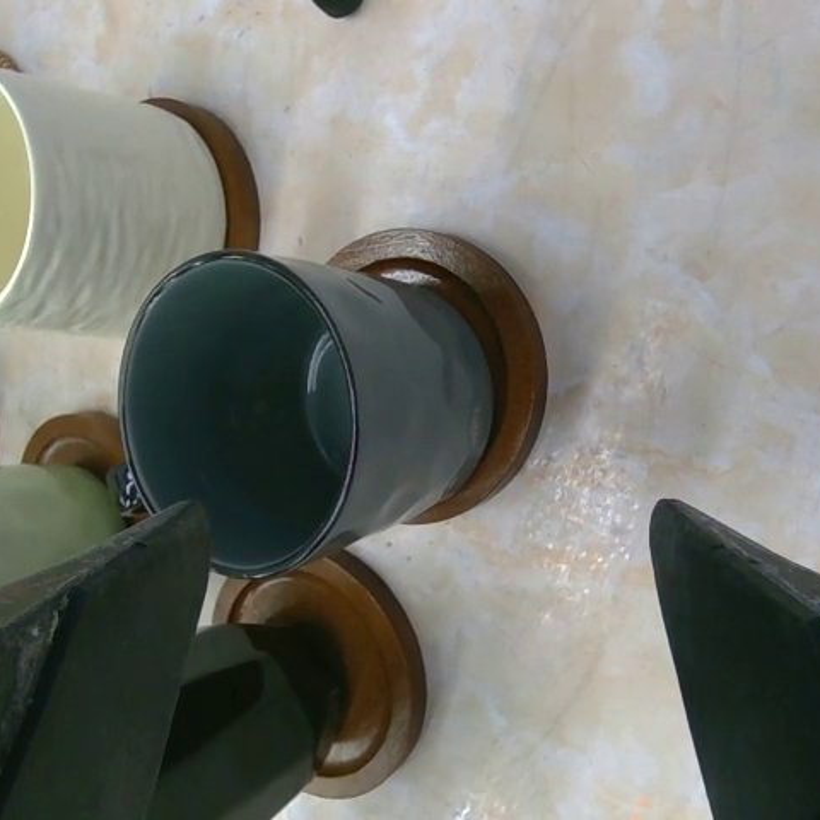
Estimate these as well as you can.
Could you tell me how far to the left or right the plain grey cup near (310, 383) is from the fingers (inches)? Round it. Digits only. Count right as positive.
-2

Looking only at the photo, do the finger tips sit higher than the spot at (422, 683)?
yes

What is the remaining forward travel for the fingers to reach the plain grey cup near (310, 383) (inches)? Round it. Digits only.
4

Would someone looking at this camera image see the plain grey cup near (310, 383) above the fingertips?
yes

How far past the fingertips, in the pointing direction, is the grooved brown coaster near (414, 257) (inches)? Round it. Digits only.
5

